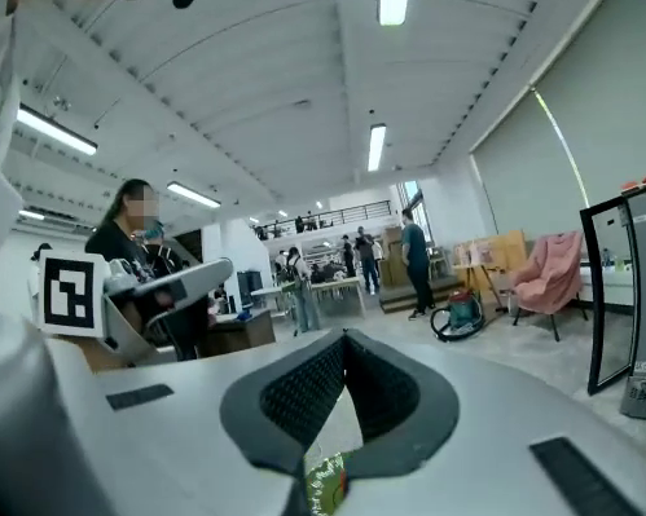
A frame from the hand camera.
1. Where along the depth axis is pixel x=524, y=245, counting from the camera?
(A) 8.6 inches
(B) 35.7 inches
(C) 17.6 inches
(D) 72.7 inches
(D) 72.7 inches
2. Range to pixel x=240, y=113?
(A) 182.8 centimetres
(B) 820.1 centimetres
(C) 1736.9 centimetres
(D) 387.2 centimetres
(A) 182.8 centimetres
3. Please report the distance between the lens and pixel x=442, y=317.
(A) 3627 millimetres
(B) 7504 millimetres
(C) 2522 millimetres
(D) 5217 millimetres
(C) 2522 millimetres
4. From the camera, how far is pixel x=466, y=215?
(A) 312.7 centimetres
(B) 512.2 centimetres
(A) 312.7 centimetres
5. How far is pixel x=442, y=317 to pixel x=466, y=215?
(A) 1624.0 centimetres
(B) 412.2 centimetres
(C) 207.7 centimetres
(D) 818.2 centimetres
(C) 207.7 centimetres
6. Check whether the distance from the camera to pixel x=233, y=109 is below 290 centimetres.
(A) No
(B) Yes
(B) Yes
